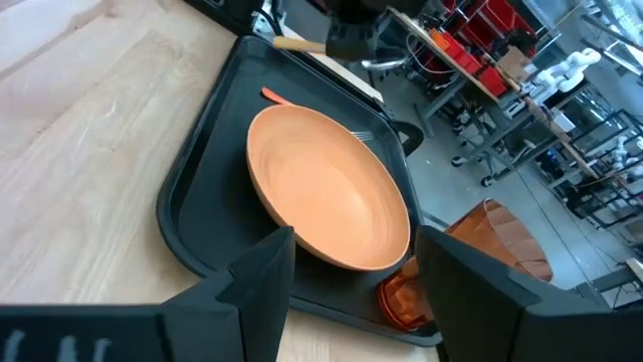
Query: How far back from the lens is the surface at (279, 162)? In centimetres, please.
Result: 39.8 centimeters
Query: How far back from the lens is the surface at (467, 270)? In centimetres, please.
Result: 7.3 centimeters
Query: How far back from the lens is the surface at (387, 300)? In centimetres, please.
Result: 35.7 centimeters
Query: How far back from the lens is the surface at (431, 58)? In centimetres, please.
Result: 370.2 centimeters
